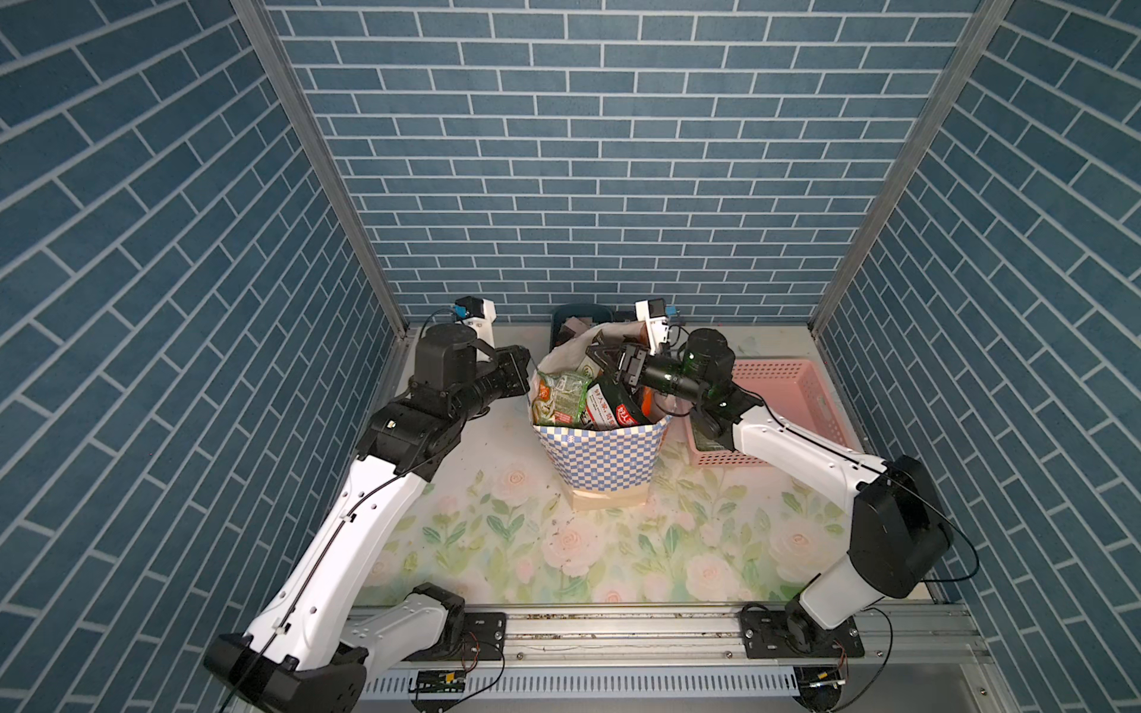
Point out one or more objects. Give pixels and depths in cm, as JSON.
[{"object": "teal plastic bin", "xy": [579, 309], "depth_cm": 120.9}, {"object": "aluminium base rail", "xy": [532, 640], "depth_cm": 76.1}]
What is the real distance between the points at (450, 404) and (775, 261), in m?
0.93
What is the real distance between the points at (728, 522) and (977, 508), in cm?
41.8
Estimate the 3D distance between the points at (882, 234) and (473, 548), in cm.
112.9
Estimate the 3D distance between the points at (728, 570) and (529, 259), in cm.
82.5
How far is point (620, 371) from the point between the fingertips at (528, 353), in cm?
14.9
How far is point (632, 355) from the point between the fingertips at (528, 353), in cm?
16.5
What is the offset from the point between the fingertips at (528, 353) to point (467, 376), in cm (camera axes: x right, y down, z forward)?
-4.3, 3.1, -18.7
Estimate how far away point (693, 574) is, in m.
0.82
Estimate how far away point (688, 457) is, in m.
0.98
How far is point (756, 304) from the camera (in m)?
1.23
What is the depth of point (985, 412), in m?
0.74
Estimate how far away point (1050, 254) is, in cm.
64.0
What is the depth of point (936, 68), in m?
0.80
